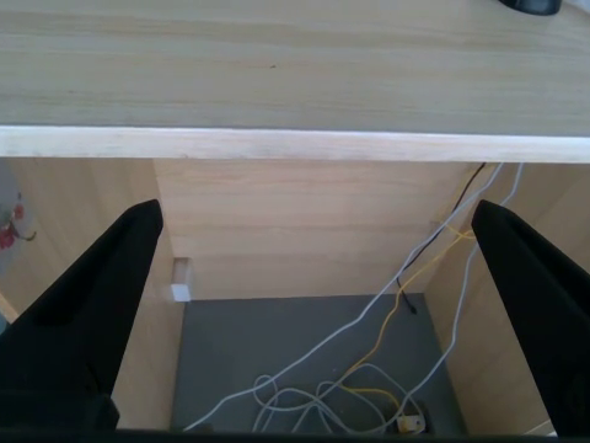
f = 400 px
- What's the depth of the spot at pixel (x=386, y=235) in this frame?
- 107.9 cm.
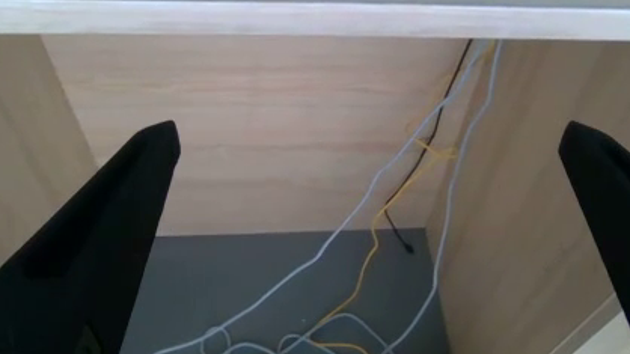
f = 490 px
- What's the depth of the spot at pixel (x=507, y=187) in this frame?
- 81.0 cm.
